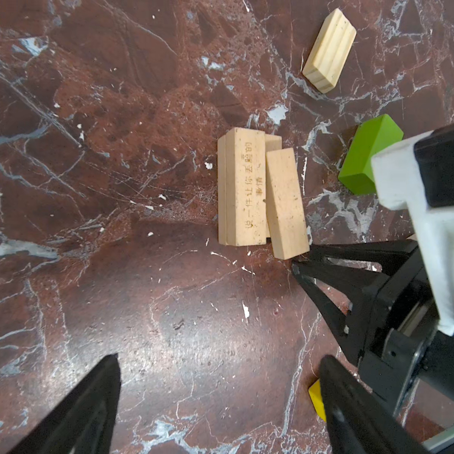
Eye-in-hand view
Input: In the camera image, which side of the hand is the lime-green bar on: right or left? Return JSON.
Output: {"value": "right"}
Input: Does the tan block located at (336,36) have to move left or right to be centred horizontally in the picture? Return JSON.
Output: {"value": "left"}
